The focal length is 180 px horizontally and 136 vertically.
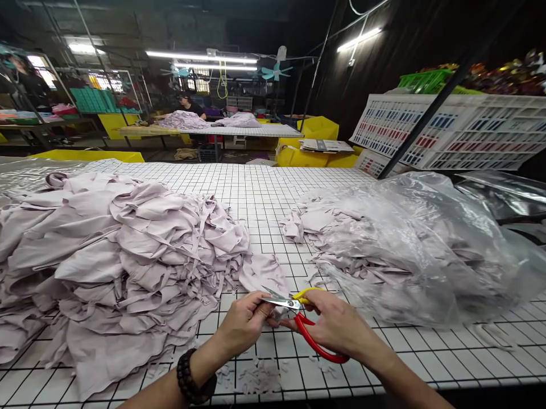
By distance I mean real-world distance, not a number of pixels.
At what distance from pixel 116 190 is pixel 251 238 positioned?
0.428 meters

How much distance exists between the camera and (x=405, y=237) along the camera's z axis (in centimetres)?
45.5

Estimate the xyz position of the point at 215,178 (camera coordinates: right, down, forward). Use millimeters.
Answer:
(-337, -205, 1004)

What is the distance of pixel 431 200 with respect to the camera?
592 millimetres

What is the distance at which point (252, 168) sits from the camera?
119.6 cm

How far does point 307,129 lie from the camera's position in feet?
7.889

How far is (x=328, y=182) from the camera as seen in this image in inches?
44.51

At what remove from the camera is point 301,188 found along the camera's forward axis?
990 millimetres

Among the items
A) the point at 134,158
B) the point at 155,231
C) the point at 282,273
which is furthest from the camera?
the point at 134,158

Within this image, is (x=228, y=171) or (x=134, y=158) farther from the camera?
(x=134, y=158)

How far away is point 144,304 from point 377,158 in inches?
64.47

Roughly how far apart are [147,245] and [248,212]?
449mm

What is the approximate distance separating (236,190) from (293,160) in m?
1.213

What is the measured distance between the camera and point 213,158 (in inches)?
102.27

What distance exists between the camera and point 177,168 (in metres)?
1.058

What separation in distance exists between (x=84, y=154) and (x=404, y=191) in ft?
6.748

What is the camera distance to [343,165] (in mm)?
1912

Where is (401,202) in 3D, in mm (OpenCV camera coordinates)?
(399, -10, 631)

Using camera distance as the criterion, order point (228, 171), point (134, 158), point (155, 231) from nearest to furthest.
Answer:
1. point (155, 231)
2. point (228, 171)
3. point (134, 158)

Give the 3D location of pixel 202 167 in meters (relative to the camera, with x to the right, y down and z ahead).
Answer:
(-0.466, -0.321, 1.117)

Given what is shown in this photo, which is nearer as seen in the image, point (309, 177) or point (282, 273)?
point (282, 273)

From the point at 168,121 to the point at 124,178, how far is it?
8.272 ft

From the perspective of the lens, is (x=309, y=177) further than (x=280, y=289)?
Yes
